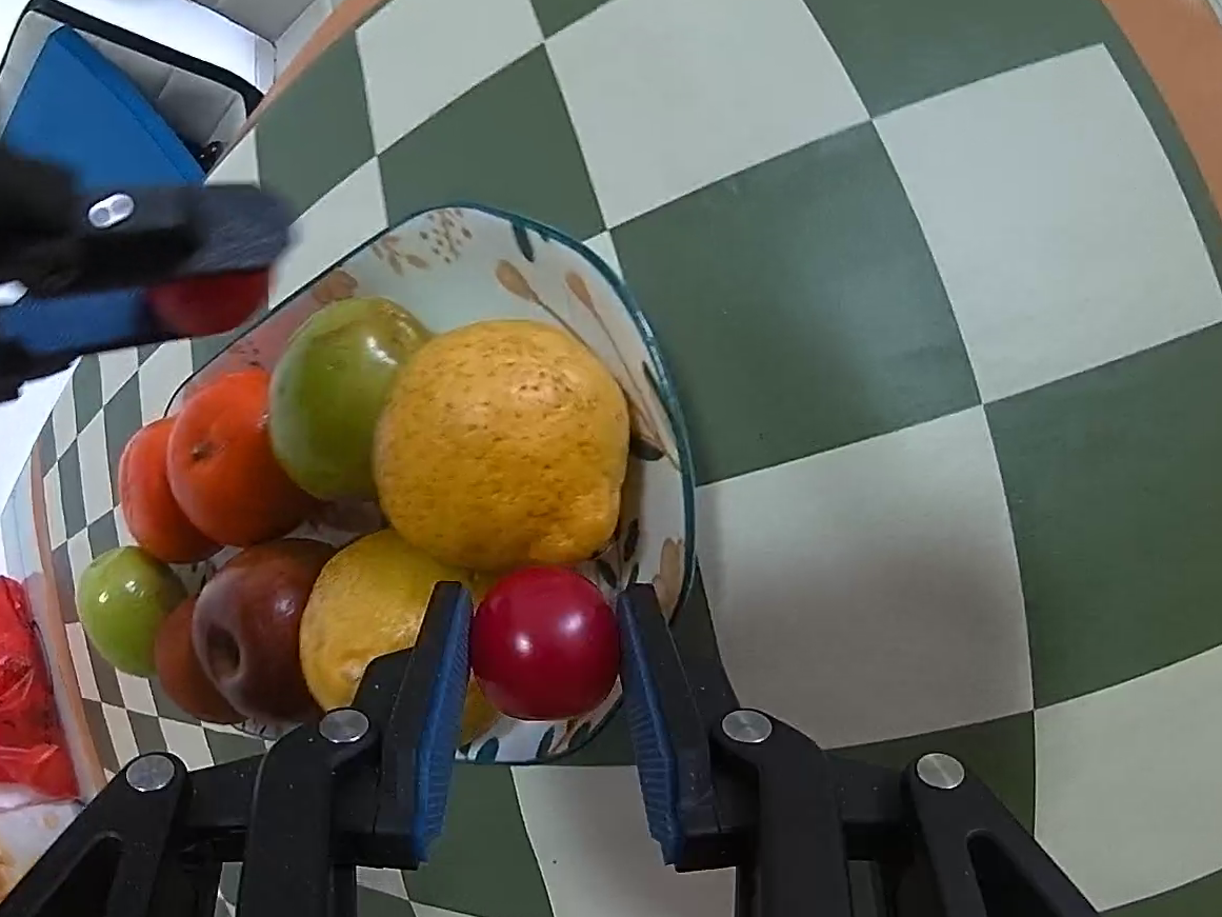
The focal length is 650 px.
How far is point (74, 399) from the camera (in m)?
0.447
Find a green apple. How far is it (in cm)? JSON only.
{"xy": [333, 379], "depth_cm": 16.0}
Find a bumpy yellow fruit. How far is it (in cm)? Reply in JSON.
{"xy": [502, 431], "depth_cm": 12.2}
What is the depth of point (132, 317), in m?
0.123
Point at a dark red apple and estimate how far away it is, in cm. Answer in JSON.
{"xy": [244, 635], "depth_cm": 17.3}
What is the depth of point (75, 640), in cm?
48.3
